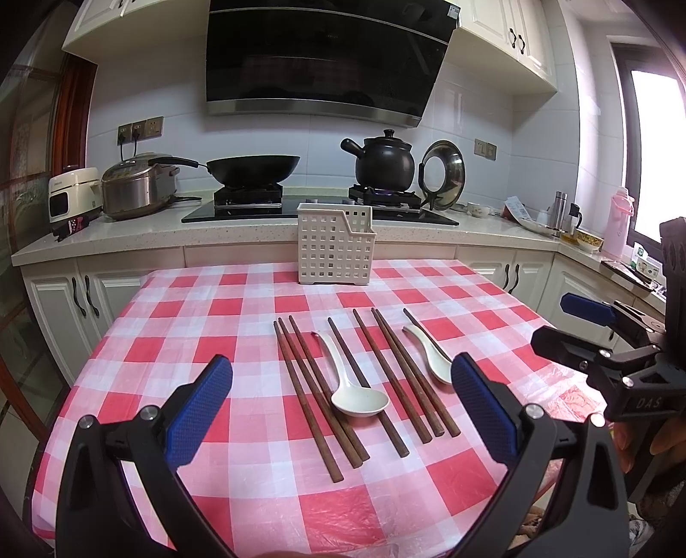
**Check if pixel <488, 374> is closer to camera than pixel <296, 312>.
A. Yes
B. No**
A. Yes

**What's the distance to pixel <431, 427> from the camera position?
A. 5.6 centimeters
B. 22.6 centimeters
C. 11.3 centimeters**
B. 22.6 centimeters

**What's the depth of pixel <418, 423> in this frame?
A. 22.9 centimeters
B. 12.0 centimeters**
A. 22.9 centimeters

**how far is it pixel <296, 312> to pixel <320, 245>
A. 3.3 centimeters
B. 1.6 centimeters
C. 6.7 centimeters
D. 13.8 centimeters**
D. 13.8 centimeters

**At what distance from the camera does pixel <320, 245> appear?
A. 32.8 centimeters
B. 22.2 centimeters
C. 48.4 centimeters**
C. 48.4 centimeters

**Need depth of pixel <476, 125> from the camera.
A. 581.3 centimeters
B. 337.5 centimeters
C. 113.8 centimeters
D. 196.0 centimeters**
C. 113.8 centimeters

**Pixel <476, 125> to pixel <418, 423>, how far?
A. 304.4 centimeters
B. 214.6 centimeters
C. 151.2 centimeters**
C. 151.2 centimeters

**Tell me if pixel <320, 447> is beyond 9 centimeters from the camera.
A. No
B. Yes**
B. Yes

